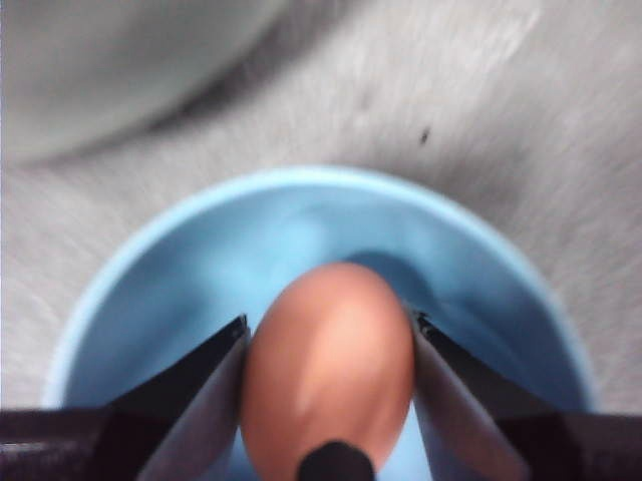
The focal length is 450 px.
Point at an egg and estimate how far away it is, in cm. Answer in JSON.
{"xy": [328, 375], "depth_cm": 9.6}
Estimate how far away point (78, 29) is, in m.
0.15
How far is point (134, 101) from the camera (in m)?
0.13
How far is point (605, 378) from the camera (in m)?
0.15
